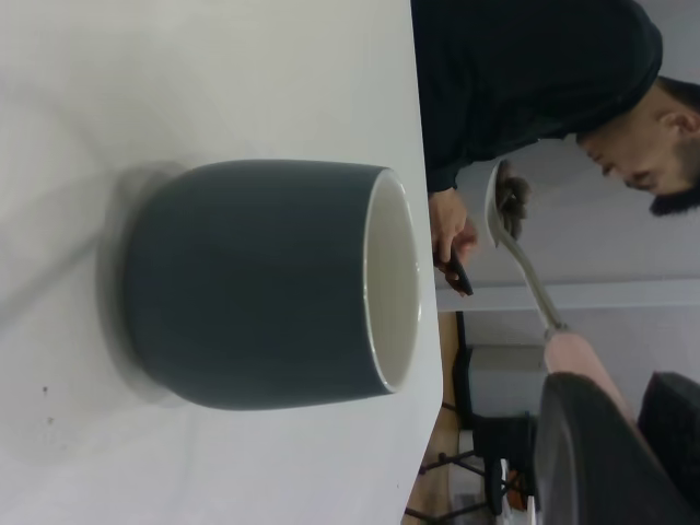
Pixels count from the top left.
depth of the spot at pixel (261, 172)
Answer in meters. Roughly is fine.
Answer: 0.22 meters
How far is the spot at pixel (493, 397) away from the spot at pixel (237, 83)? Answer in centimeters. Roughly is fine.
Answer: 468 centimeters
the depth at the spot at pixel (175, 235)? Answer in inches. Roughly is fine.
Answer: 9 inches
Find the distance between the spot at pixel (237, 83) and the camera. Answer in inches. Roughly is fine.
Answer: 13 inches
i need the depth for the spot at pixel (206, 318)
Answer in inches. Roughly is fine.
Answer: 8 inches
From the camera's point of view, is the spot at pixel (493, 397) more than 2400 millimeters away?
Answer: Yes
